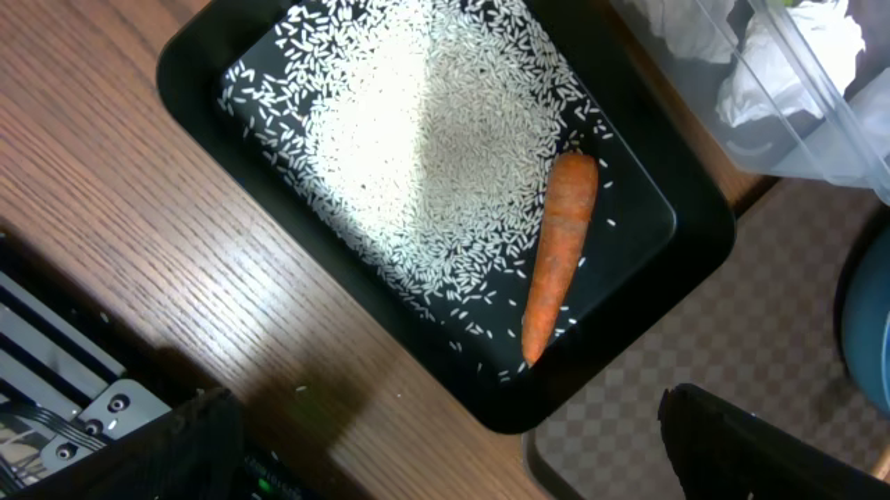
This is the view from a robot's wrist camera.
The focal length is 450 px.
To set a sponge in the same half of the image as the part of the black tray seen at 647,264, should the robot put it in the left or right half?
right
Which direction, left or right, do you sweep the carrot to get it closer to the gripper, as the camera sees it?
left
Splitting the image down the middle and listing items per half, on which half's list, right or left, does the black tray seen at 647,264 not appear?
left
